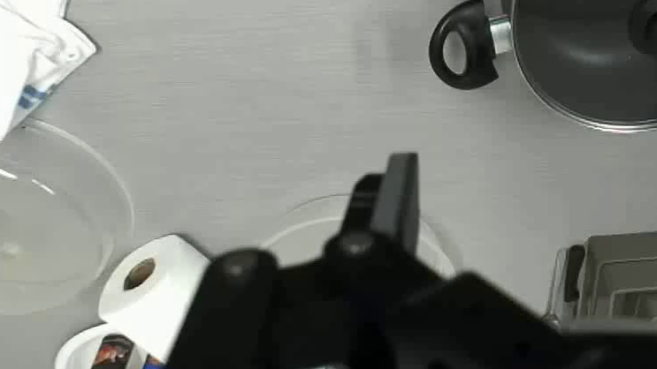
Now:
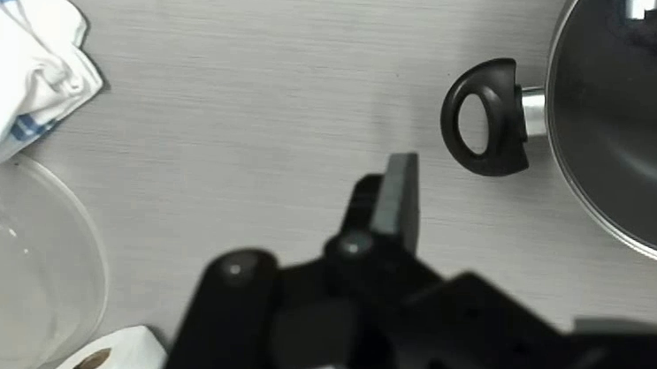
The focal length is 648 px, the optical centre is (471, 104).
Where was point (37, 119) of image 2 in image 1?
[39, 88]
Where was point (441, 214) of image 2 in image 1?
[418, 109]
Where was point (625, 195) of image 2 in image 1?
[572, 87]
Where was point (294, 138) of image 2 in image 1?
[284, 68]
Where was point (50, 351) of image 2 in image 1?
[100, 270]
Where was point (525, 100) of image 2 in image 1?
[492, 27]
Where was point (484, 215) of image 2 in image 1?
[452, 105]
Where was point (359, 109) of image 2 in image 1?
[338, 37]
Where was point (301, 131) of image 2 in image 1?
[288, 61]
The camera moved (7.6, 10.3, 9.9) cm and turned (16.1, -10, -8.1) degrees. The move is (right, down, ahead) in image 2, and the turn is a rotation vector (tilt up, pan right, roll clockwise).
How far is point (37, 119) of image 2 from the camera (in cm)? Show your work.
In image 1: (39, 88)
Lens distortion: small
Corrected for the turn = (39, 88) rotated by (-16.1, 10, 8.1) degrees = (174, 217)
Disparity in x = 174 - 37 = 137 px
Pixels from centre = 174 - 471 = -297 px
Depth = (focal length * move right - pixels from centre * move ahead) / disparity = (648 * 7.6 - (-297) * 9.9) / 137 = (4924.8 - (-2940.3)) / 137 = 7865.1 / 137 = 57.4 cm
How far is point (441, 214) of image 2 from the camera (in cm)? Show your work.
In image 1: (418, 109)
Lens distortion: small
Corrected for the turn = (418, 109) rotated by (-16.1, 10, 8.1) degrees = (518, 297)
Disparity in y = 297 - 214 = 83 px
Pixels from centre = 297 - 104 = 193 px
Depth = (focal length * move down - pixels from centre * move ahead) / disparity = (648 * 10.3 - 193 * 9.9) / 83 = (6674.4 - 1910.7) / 83 = 4763.7 / 83 = 57.4 cm
